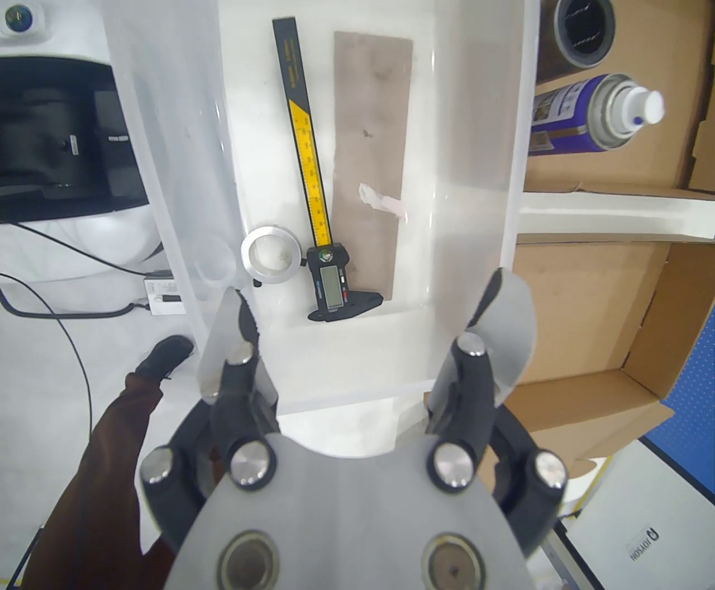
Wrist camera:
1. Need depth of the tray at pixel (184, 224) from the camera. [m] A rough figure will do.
Around 0.14 m.
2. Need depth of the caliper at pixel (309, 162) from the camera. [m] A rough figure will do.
Around 0.21 m.
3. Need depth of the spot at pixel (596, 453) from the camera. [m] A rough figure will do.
Around 0.42 m.
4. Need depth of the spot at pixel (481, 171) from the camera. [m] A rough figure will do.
Around 0.17 m.
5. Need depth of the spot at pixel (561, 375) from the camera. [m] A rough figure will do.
Around 0.35 m.
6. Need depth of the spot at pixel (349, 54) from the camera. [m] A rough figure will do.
Around 0.19 m.
